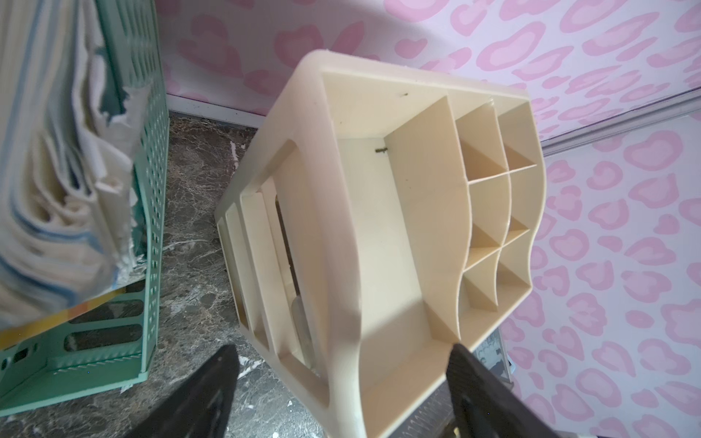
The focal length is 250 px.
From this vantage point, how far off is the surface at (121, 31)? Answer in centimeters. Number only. 10.1
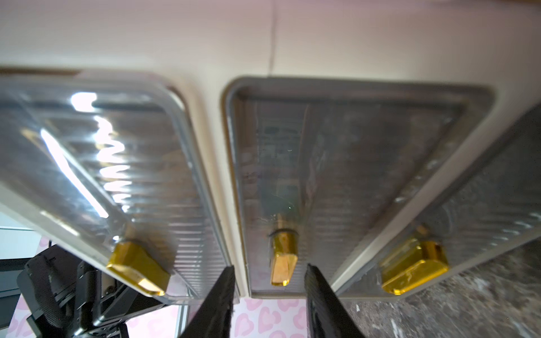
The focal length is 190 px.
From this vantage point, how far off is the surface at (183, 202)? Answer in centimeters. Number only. 7.7
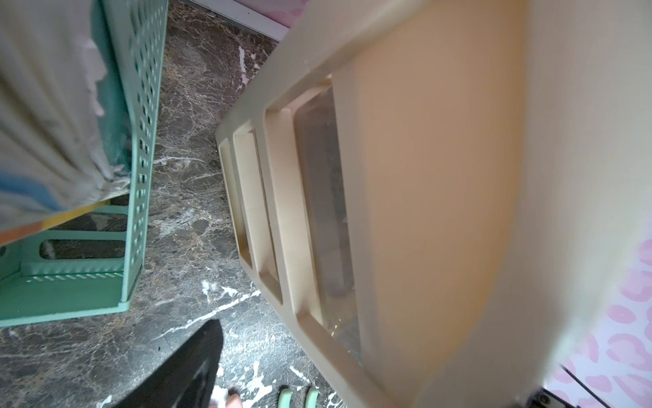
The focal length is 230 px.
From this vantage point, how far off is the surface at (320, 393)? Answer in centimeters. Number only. 36.9
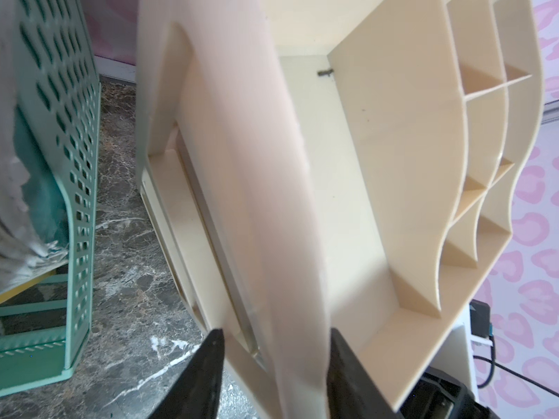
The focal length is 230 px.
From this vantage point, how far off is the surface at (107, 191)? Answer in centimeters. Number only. 25.7
